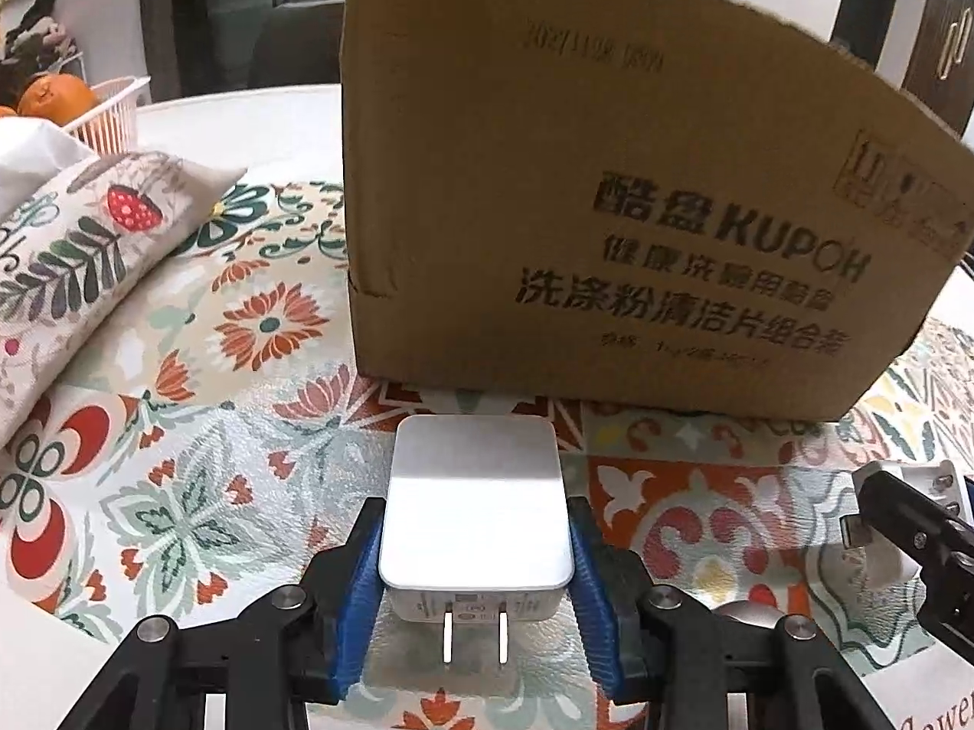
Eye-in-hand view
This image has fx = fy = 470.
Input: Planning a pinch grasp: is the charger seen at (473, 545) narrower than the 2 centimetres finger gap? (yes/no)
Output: No
